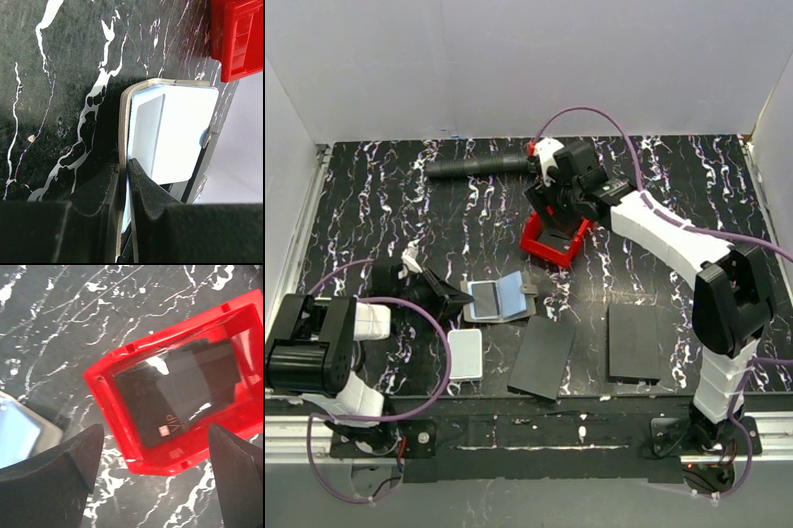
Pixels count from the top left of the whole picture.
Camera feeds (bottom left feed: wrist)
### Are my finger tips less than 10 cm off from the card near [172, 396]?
No.

